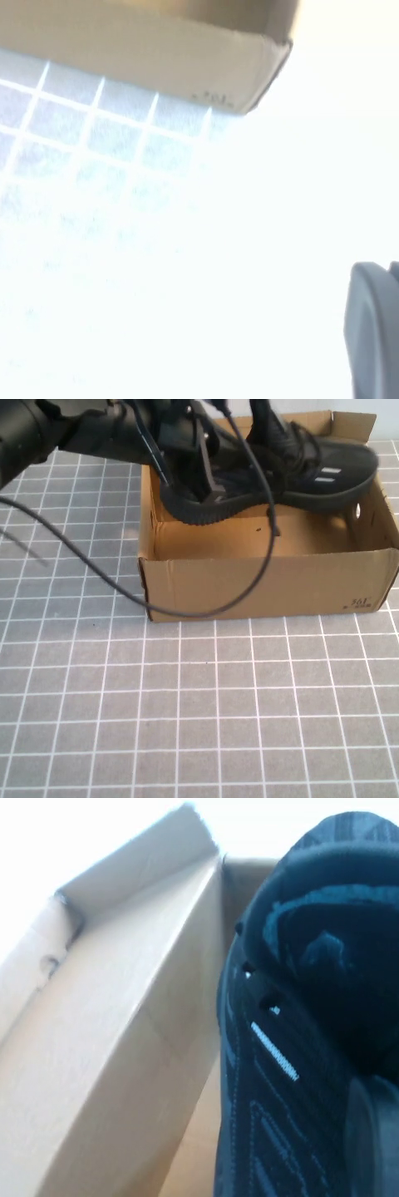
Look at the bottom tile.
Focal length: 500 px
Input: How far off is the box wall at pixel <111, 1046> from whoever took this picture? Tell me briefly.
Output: 29 cm from the camera.
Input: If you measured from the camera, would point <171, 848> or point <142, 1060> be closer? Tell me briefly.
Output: Going with point <142, 1060>.
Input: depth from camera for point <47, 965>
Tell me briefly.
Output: Depth: 47 cm.
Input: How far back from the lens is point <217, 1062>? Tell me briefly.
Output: Close to 40 cm.
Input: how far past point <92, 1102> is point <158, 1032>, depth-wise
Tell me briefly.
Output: Something like 5 cm.
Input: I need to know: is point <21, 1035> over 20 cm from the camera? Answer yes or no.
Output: yes
